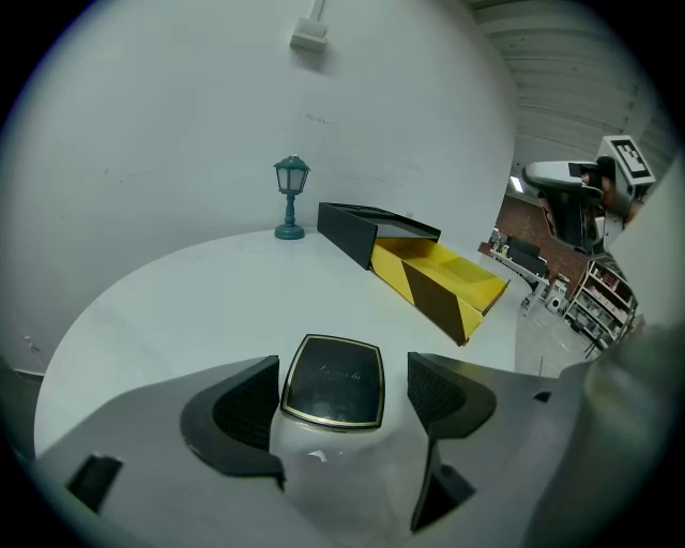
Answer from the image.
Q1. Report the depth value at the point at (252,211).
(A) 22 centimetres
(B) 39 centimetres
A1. (B) 39 centimetres

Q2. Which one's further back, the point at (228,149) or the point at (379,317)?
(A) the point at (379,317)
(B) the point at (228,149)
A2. (B) the point at (228,149)

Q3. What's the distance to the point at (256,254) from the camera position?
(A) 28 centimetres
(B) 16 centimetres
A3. (A) 28 centimetres

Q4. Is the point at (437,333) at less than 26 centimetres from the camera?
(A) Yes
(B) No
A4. (A) Yes

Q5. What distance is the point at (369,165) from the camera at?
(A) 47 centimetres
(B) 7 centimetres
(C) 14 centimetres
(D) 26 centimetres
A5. (A) 47 centimetres

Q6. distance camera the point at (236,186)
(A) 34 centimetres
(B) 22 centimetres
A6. (A) 34 centimetres

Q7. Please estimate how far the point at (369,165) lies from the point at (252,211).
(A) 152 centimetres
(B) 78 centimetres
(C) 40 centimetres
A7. (C) 40 centimetres

